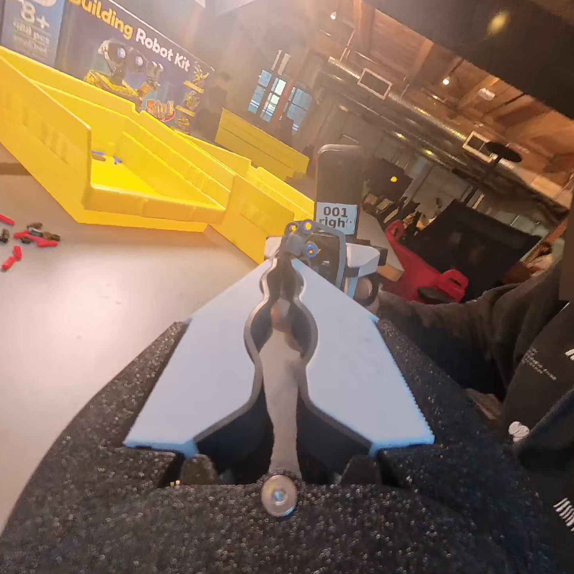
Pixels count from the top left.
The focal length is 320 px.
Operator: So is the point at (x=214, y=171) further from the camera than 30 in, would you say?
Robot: No
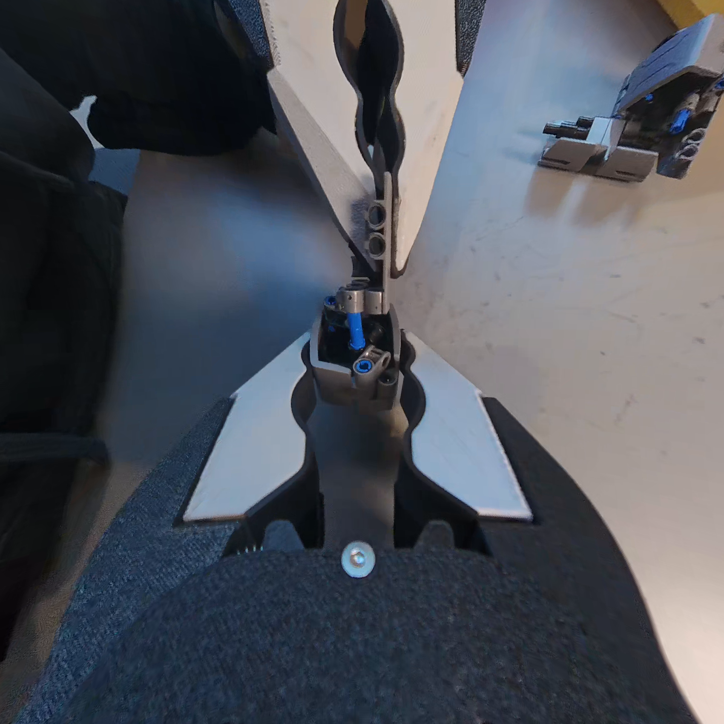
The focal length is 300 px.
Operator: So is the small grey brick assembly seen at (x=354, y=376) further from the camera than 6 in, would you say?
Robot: No
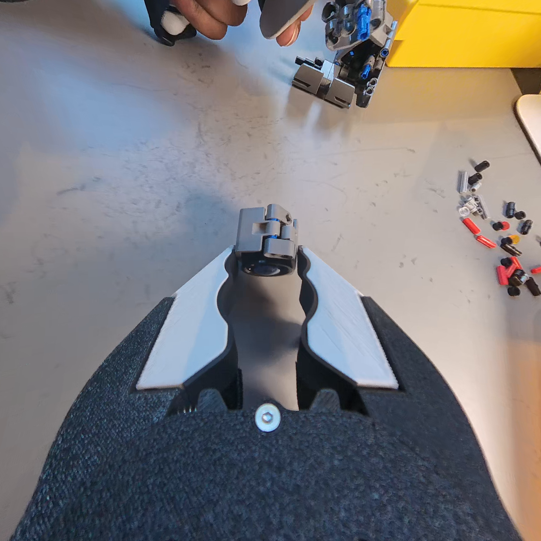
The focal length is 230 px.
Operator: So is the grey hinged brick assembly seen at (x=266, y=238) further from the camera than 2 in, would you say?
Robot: Yes
